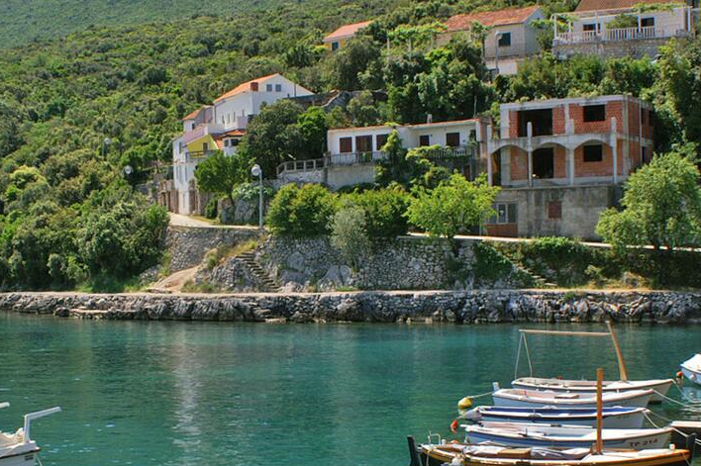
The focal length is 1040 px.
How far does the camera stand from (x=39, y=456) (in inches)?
1190

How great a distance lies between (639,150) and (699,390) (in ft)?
122

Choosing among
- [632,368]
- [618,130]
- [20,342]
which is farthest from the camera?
[618,130]

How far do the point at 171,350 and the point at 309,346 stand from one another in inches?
310

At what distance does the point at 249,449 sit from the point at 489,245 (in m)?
44.2

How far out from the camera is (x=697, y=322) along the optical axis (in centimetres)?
6433

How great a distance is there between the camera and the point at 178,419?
3650 cm

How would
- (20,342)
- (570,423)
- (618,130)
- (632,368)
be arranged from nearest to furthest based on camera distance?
(570,423), (632,368), (20,342), (618,130)

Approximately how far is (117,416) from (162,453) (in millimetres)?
6895

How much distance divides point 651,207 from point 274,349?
26258 millimetres

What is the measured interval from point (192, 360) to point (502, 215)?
31884mm

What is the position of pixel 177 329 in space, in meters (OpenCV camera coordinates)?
(-12.02, 6.75, 71.34)

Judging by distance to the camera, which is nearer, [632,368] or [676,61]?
[632,368]

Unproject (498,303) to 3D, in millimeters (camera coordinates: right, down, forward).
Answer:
(9728, 4675, 69277)

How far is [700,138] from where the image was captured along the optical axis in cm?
7714

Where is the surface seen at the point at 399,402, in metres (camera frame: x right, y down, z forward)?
(1.84, 6.38, 39.01)

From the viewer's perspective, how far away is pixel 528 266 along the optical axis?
71.9 meters

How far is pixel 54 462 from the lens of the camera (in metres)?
29.7

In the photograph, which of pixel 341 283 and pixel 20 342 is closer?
pixel 20 342

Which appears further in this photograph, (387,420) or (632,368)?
(632,368)

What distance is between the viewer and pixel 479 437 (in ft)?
95.9

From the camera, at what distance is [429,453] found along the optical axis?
27268 mm

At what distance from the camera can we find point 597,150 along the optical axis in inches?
2975
